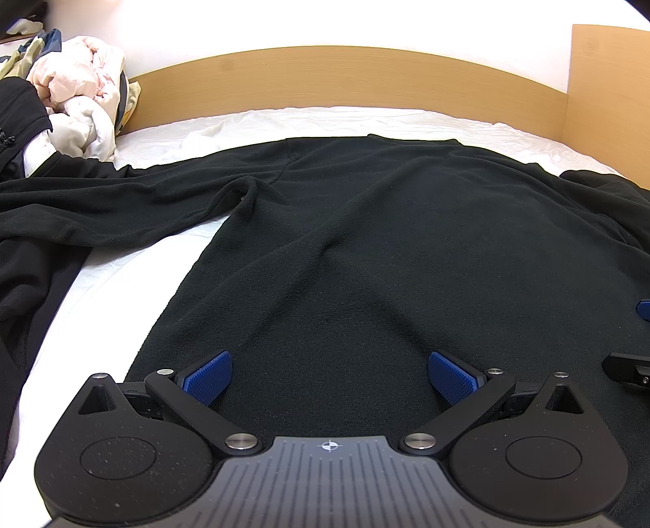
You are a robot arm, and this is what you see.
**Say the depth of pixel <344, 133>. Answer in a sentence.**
The distance from the camera to pixel <344, 133> is 22.5 inches.

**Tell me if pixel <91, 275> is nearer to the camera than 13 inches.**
Yes

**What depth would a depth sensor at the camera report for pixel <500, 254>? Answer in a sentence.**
The z-distance from the camera to pixel <500, 254> is 8.6 inches.

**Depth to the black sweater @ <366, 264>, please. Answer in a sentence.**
In this image, the depth of the black sweater @ <366, 264> is roughly 7.7 inches.

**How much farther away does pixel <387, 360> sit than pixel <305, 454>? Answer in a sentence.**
The front-to-back separation from pixel <305, 454> back to pixel <387, 360> is 3.5 inches.

